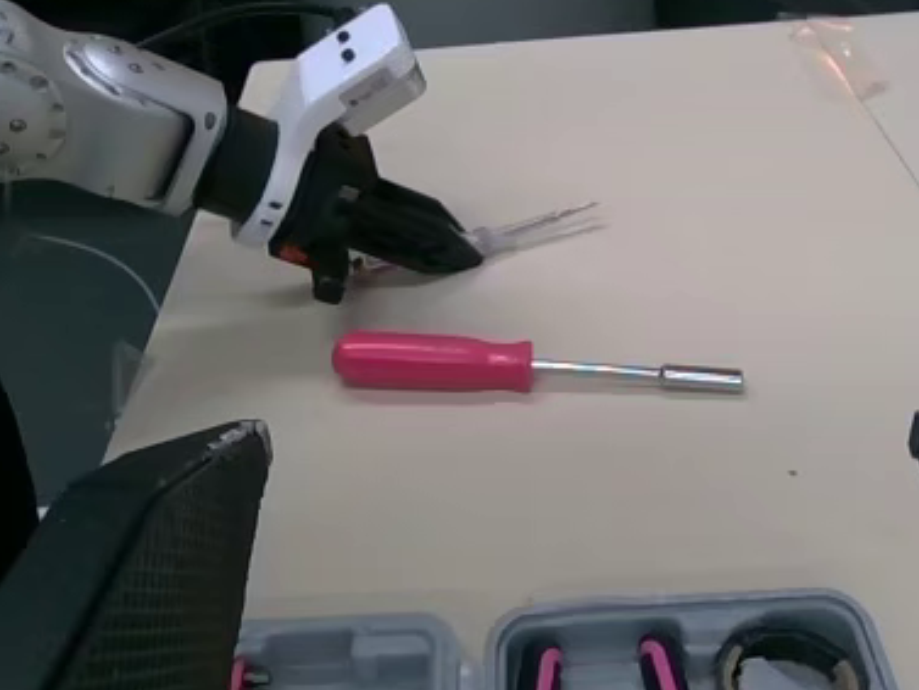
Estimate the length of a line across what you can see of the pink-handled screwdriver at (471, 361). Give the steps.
Real size ≈ 16.3 cm
Endpoints: (332, 359), (705, 367)
Size in pixels = √((705 − 332)² + (367 − 359)²) = 373 px
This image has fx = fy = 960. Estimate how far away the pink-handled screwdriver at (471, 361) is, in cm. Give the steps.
Distance = focal length × real size / size in pixels = 960 × 16.3 / 373 = 42.0 cm
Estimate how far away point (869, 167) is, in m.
0.544
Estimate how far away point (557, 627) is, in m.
0.299
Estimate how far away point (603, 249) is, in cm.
49.9
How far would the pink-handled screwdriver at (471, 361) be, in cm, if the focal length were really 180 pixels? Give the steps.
Distance = focal length × real size / size in pixels = 180 × 16.3 / 373 = 7.9 cm
